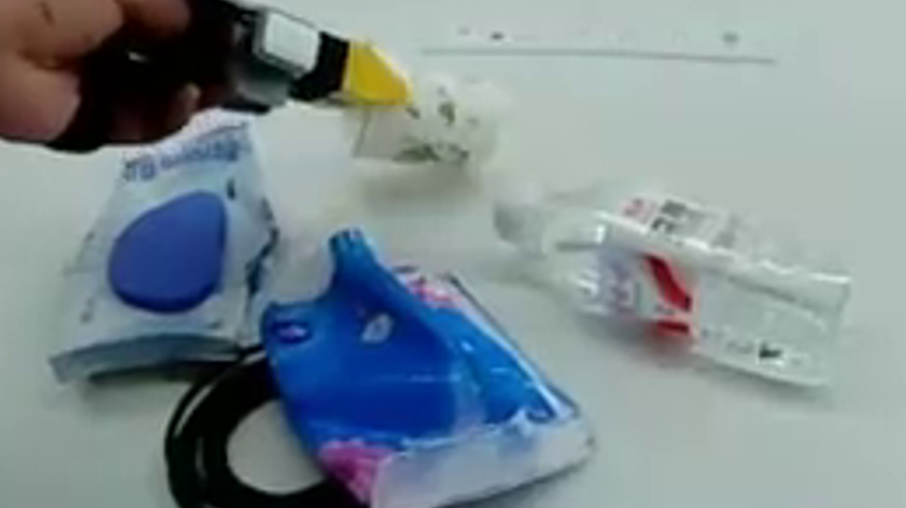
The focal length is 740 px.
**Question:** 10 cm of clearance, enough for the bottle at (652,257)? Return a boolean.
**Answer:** True

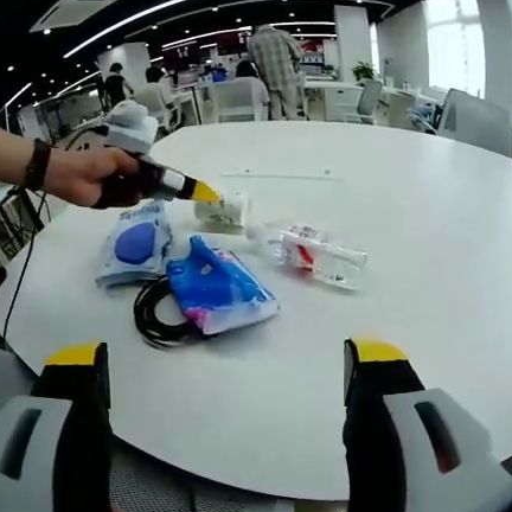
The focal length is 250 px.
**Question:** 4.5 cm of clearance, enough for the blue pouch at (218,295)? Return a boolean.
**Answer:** False

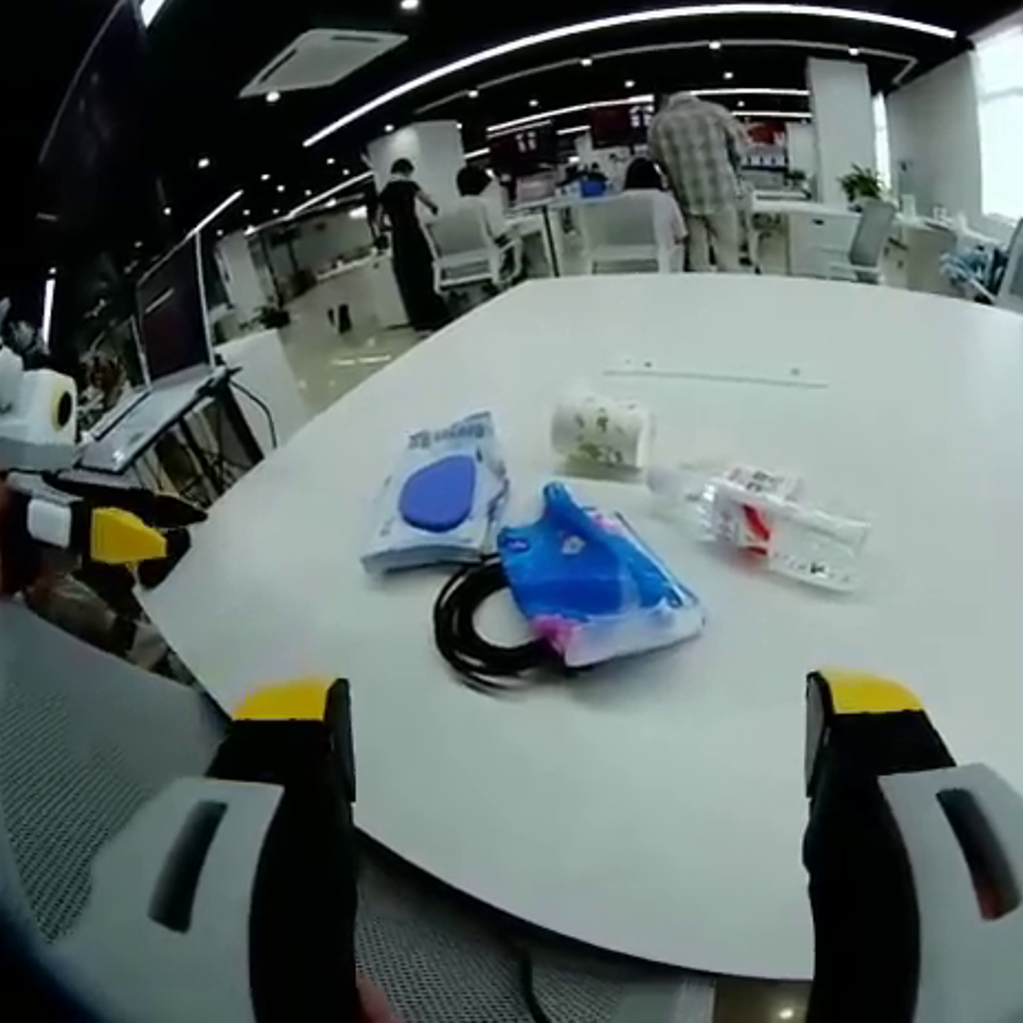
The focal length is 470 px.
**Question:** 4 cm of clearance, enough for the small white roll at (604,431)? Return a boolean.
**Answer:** False

